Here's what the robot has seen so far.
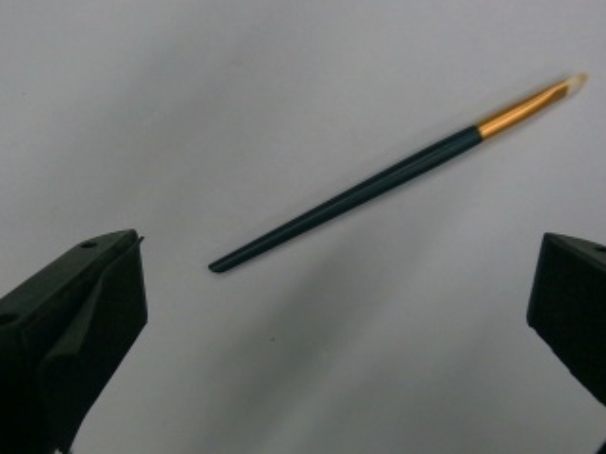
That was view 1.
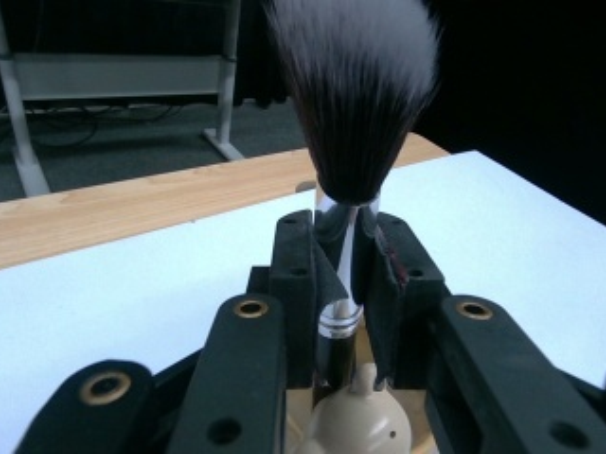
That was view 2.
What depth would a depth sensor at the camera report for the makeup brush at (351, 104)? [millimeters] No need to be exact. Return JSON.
{"estimate_mm": 71}
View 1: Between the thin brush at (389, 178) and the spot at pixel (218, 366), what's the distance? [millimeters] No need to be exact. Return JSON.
{"estimate_mm": 95}
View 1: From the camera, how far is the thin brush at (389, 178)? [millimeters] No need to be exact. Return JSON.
{"estimate_mm": 152}
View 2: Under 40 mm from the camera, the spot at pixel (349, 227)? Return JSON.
{"estimate": false}
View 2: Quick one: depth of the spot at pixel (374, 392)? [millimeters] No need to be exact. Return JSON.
{"estimate_mm": 91}
